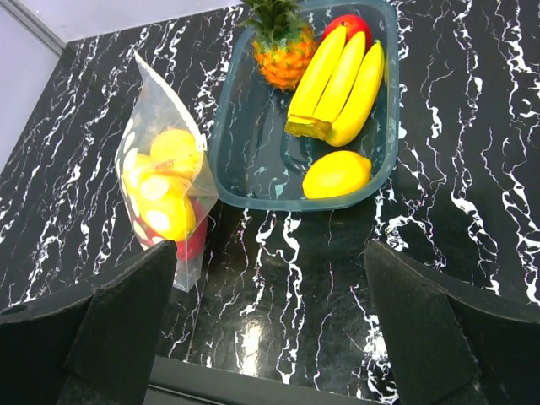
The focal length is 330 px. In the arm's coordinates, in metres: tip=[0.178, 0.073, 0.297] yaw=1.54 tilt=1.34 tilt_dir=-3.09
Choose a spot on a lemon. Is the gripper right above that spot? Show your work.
Lemon: at (342, 172)
Spot straight below the gripper: (351, 321)
Offset right in the image ≈ 0.015 m (measured parallel to the ground, though from here the point appears left of the landing spot)
Offset up in the image ≈ 0.166 m
Image right, in the arm's axes = (cos(yaw), sin(yaw)) = (cos(1.54), sin(1.54)) = (0.031, 1.000)
Image up, in the arm's axes = (-sin(yaw), cos(yaw)) = (-1.000, 0.031)
Move = offset right * image right + offset up * image up = 0.015 * (0.031, 1.000) + 0.166 * (-1.000, 0.031) = (-0.166, 0.020) m
Goal = tip + move = (0.178, 0.073) + (-0.166, 0.020) = (0.012, 0.093) m
Length of the move = sqrt((-0.166)^2 + 0.020^2) = 0.167 m
Lined up (within 0.02 m)? 0.167 >= 0.02, so no
